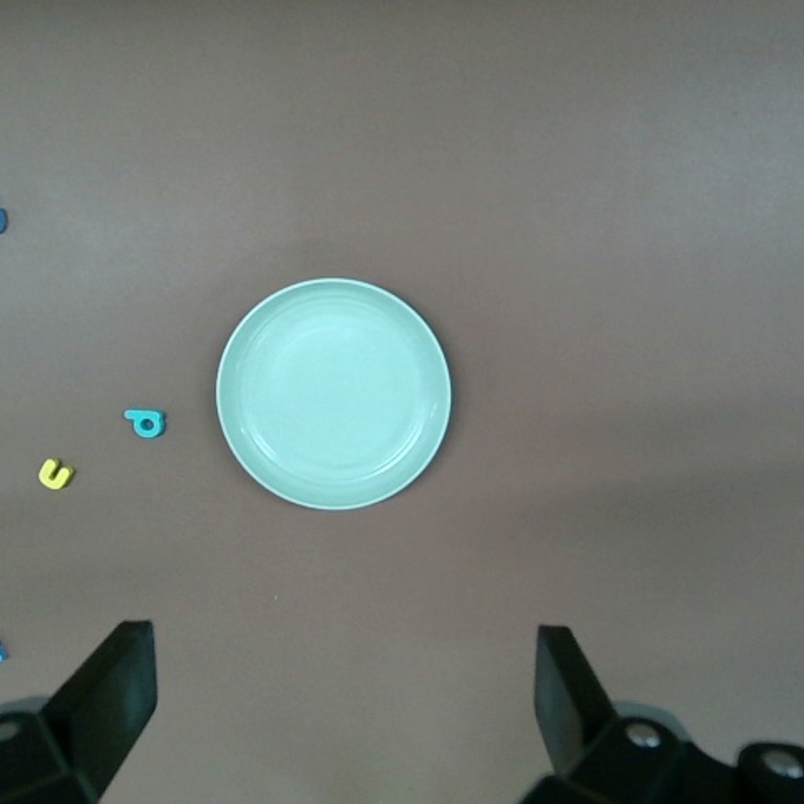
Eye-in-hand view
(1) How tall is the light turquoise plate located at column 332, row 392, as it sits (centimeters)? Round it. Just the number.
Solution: 2
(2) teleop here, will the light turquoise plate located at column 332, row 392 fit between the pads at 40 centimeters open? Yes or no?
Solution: Yes
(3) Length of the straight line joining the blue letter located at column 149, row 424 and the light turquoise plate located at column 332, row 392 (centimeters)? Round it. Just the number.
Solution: 17
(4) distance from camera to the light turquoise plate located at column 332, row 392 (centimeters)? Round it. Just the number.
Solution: 57
